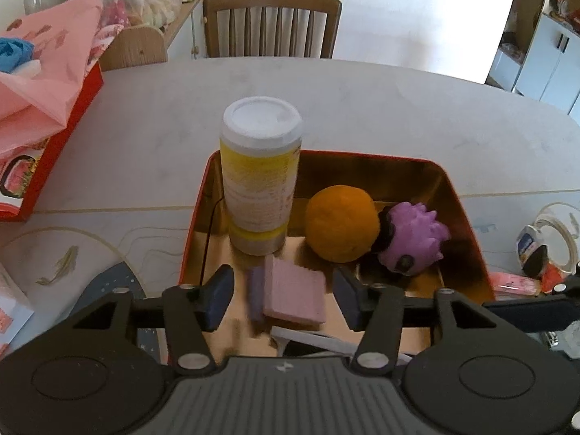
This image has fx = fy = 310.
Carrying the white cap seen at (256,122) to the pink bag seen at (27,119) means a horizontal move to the left in the frame.
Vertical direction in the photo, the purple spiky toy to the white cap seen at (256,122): up.
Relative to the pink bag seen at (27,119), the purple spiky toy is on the right in the image.
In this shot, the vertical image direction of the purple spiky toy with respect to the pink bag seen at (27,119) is down.
